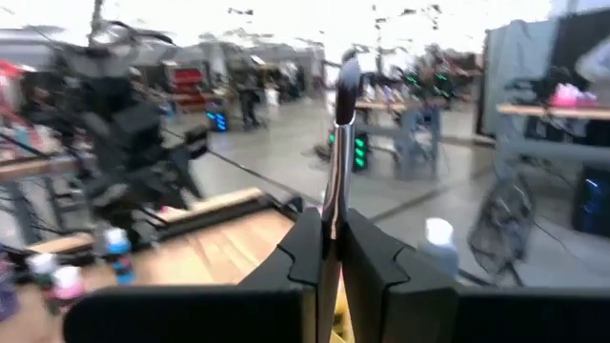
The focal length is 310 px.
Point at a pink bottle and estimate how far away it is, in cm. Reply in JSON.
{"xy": [69, 290], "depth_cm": 44.5}
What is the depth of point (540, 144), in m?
2.491
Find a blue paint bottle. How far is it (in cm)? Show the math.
Position in the image: (115, 234)
Opposite edges: (107, 257), (129, 254)
Apparent size = sqrt((129 - 107)^2 + (257 - 254)^2) = 22 px
Physical size: about 3.9 cm
Depth = focal length * physical size / apparent size = 310 * 3.9 / 22 = 55.0 cm
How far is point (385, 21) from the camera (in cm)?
421.2
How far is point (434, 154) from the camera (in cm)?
378.1
